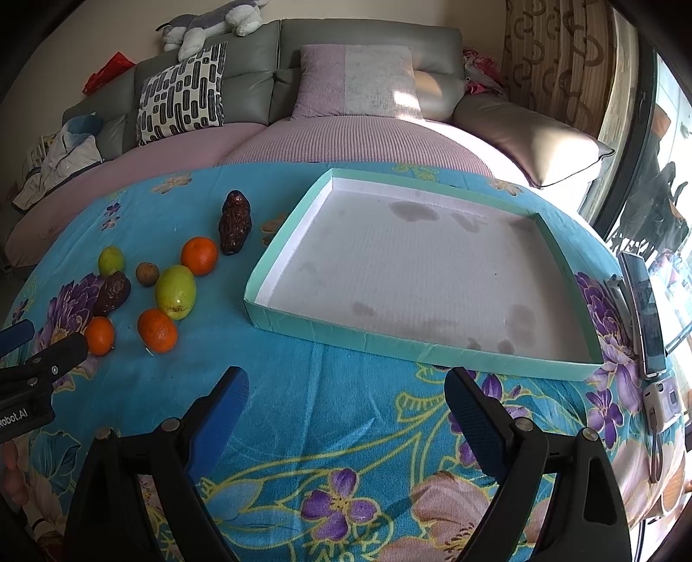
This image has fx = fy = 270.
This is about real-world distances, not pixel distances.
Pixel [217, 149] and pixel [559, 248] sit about 75.4 centimeters from each other.
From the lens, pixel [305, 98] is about 64.3 centimeters away.
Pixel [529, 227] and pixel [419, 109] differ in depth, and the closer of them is pixel [529, 227].
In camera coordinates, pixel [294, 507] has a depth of 11.1 centimeters.
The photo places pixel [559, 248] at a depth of 22.9 centimeters.
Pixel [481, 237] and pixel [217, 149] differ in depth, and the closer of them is pixel [481, 237].
